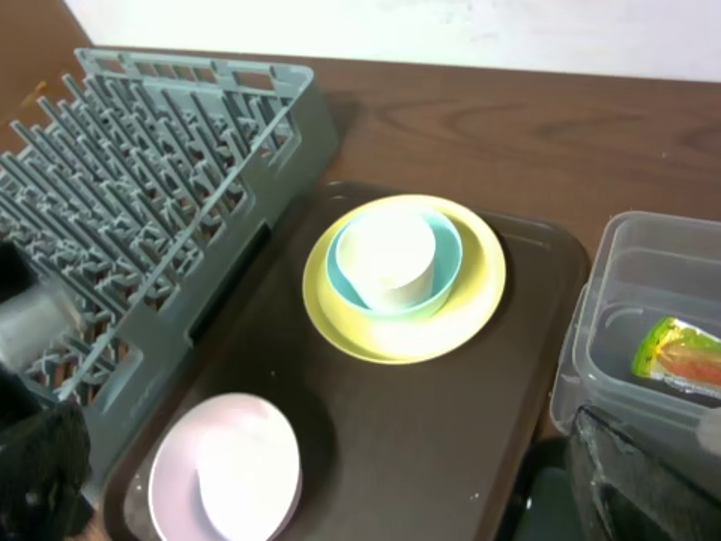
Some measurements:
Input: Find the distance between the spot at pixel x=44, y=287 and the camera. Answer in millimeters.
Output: It's 215 mm away.
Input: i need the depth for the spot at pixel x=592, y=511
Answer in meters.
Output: I'd estimate 0.091 m.
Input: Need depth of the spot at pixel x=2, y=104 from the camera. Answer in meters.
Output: 0.823 m, roughly.
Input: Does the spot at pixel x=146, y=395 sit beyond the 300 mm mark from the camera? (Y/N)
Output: Y.
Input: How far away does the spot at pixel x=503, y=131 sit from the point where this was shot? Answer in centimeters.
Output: Close to 55.6 cm.
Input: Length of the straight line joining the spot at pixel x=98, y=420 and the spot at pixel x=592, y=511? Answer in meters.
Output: Close to 0.401 m.
